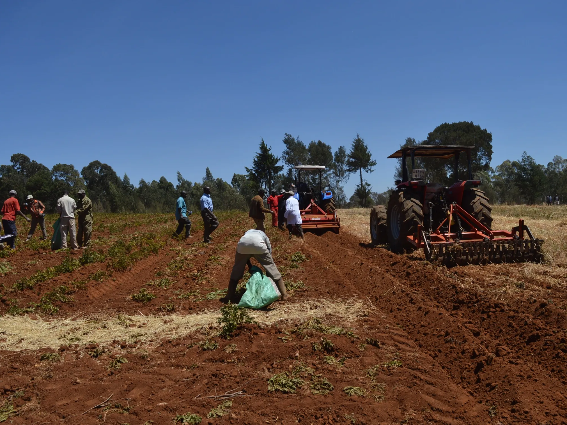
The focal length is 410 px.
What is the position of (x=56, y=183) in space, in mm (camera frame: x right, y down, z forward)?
(-27395, -3464, 49709)

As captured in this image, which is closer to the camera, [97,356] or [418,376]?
[418,376]

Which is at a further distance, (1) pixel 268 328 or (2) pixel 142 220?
(2) pixel 142 220

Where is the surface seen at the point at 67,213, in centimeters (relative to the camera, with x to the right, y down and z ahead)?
(-573, 3, 1092)

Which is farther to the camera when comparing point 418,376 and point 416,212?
point 416,212

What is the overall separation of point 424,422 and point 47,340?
13.9ft

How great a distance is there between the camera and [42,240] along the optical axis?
13678 millimetres

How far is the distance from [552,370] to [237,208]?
37.1 m

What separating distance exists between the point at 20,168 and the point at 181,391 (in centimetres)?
8145

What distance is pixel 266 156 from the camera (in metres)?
43.2

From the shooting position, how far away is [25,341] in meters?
4.85

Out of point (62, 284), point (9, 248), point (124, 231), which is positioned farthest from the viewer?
point (124, 231)

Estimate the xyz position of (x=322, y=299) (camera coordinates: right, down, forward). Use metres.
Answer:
(0.56, 1.26, 5.89)

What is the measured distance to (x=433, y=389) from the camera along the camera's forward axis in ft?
10.9

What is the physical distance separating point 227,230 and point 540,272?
12774 millimetres

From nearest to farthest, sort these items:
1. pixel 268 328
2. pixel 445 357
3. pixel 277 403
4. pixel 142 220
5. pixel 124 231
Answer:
pixel 277 403 → pixel 445 357 → pixel 268 328 → pixel 124 231 → pixel 142 220

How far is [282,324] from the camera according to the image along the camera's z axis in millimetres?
4829

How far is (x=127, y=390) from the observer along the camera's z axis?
343 centimetres

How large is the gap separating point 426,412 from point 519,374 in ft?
3.46

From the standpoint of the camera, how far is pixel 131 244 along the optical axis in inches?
458

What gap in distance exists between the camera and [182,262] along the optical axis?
30.9 feet

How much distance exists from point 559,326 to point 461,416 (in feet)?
6.67

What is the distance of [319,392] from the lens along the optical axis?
325 cm
